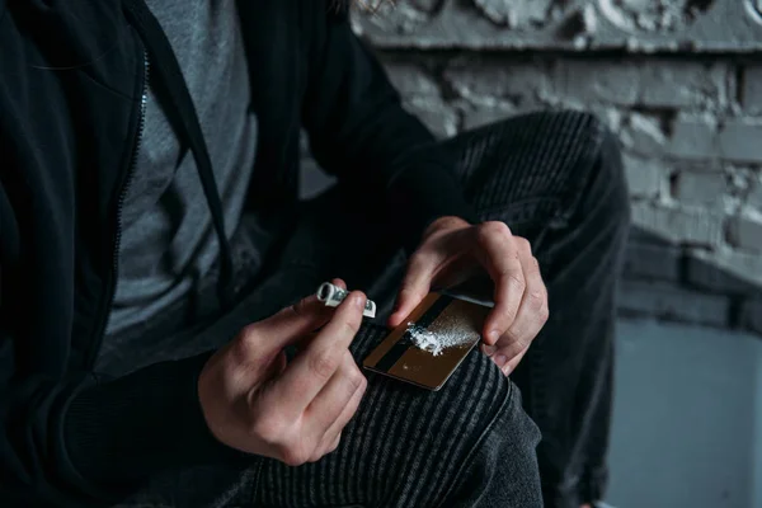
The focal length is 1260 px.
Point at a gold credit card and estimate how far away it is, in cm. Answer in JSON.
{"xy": [434, 352], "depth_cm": 80.4}
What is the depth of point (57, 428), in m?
0.794
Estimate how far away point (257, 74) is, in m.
1.023
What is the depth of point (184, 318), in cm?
98.9
